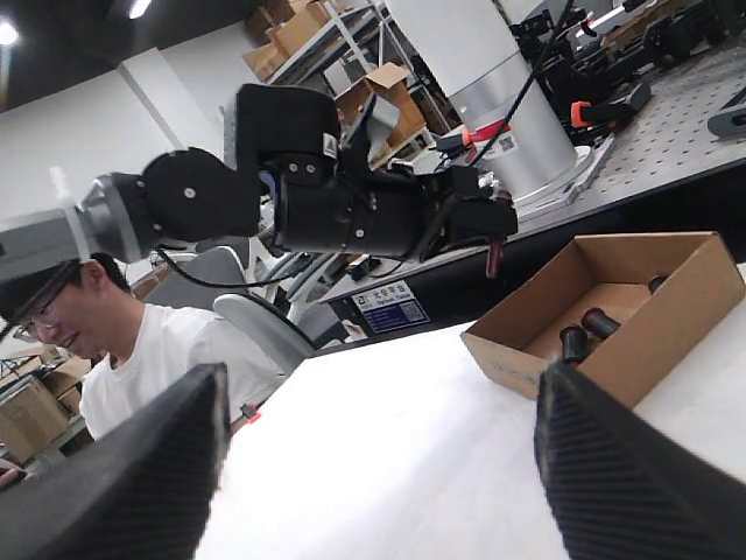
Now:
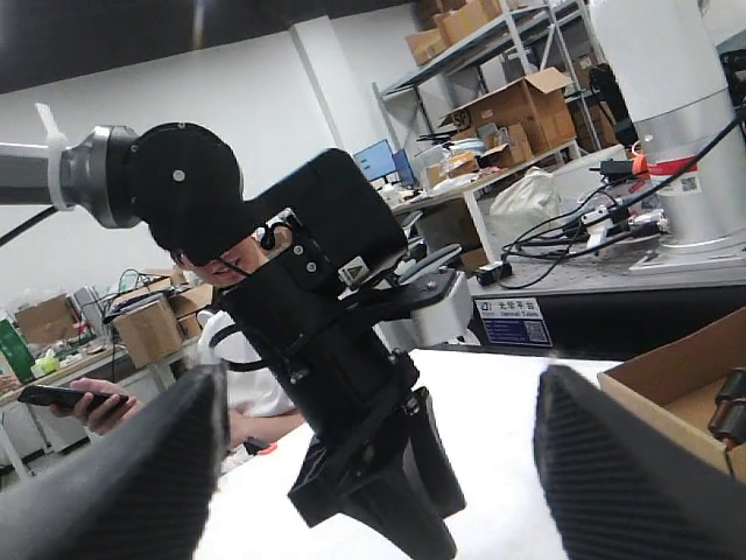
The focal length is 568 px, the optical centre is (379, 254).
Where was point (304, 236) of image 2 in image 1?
moved
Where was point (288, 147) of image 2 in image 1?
hidden
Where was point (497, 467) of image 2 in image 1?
[390, 450]
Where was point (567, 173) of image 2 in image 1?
[425, 158]
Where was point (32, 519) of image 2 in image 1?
on the gripper
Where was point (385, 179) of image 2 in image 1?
hidden
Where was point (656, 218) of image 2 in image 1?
[489, 181]
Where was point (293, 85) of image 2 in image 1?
[134, 124]
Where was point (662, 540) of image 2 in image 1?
on the gripper
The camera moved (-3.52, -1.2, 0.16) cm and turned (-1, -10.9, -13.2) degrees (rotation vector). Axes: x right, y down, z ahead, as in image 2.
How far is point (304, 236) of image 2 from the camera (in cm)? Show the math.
Match in image 1: it moved, so can't triangulate
Depth by eye ≈ 29.0 cm
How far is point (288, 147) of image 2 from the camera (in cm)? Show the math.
Match in image 1: hidden, so can't triangulate
Depth by eye ≈ 431.8 cm
